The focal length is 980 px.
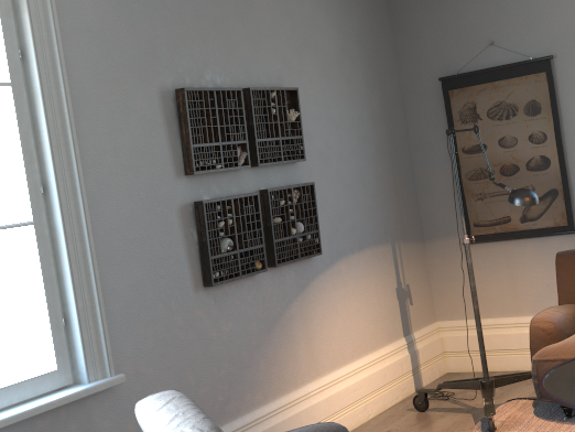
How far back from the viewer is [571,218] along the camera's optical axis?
6.14m

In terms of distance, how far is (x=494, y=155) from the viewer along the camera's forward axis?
6.37 metres

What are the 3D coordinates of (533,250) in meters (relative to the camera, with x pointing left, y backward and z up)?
(-1.61, -6.33, -0.23)

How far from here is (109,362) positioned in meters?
4.10

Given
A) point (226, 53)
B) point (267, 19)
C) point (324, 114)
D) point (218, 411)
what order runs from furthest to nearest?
point (324, 114) → point (267, 19) → point (226, 53) → point (218, 411)

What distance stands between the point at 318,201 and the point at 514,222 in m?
1.48

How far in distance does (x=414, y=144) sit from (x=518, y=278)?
1.15 meters

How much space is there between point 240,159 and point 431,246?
218 centimetres

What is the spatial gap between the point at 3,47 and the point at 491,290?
3788mm

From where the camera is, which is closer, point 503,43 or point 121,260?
point 121,260

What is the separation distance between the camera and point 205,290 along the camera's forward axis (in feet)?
15.5

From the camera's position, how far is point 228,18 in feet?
16.8

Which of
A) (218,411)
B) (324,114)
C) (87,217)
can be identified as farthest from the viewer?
(324,114)

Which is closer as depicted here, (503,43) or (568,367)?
(568,367)

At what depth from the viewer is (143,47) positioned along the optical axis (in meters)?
4.55

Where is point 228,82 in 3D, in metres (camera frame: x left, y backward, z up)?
(0.30, -5.07, 0.69)

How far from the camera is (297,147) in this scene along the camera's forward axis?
17.9 ft

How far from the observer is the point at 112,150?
4.31 metres

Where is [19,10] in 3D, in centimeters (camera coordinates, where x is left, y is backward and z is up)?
(108, -400, 83)

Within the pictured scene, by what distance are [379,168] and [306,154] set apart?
0.87m

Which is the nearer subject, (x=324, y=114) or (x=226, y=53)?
(x=226, y=53)

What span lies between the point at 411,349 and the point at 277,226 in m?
1.68

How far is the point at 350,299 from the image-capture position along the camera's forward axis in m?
5.85
